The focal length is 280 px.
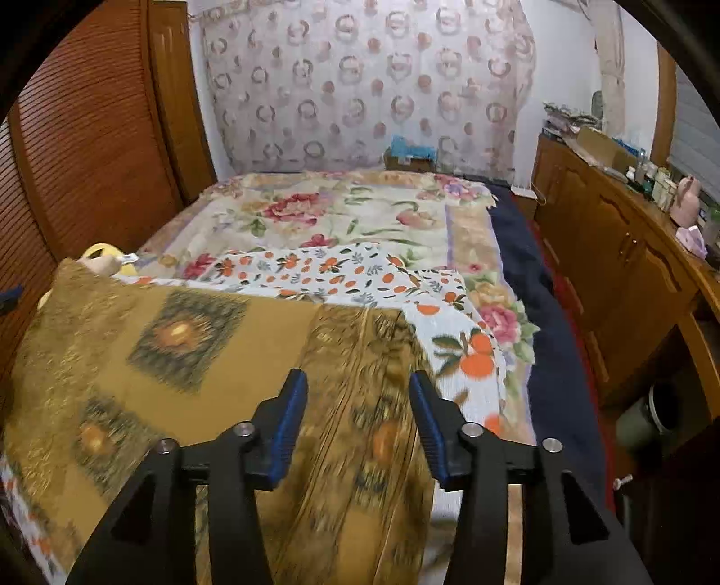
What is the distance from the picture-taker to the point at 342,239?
798mm

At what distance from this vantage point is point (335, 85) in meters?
1.380

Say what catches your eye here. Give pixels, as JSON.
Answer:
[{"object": "wooden cabinet", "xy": [620, 251]}]

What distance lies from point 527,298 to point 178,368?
2.244 ft

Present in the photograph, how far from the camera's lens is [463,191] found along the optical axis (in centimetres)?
101.7

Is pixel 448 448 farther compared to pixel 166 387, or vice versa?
pixel 166 387

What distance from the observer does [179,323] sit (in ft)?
0.693

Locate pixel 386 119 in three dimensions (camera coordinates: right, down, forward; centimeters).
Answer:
(18.4, -121.3, 150.8)

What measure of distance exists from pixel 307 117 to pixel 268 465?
2032mm

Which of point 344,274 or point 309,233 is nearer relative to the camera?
point 344,274

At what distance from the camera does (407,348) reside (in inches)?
7.68

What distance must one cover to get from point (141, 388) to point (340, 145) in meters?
1.919

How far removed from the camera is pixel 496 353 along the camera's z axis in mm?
195

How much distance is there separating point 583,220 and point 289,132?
1.903 metres

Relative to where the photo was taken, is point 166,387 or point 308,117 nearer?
point 166,387

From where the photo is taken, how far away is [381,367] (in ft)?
0.606

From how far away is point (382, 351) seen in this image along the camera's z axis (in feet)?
0.637

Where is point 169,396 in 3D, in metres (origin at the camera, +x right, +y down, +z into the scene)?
(-0.138, 0.064, 0.165)
